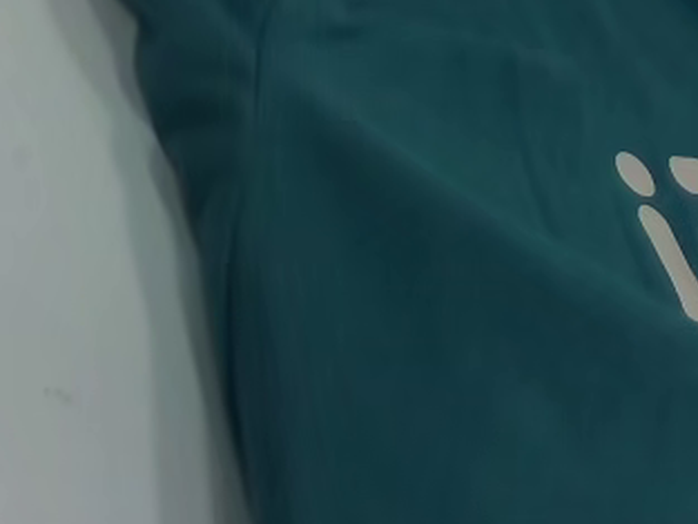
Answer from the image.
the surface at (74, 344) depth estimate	8.9 inches
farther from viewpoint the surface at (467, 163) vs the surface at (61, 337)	the surface at (467, 163)
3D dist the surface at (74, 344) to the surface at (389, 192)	2.7 inches
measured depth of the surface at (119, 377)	8.9 inches
